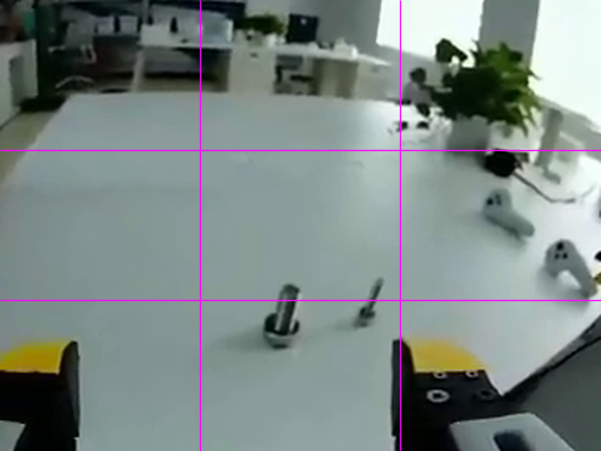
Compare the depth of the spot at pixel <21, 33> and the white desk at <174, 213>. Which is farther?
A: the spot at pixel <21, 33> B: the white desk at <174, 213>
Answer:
A: the spot at pixel <21, 33>
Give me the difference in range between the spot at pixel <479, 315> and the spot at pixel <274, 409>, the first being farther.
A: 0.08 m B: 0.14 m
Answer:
B: 0.14 m
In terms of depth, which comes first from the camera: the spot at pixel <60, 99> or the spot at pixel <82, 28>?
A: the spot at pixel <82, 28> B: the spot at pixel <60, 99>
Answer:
B: the spot at pixel <60, 99>
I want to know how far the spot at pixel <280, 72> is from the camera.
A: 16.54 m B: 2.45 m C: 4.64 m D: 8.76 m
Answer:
C: 4.64 m
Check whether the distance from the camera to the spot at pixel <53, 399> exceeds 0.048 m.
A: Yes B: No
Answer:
A: Yes
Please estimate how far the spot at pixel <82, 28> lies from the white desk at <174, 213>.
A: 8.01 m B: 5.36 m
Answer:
B: 5.36 m
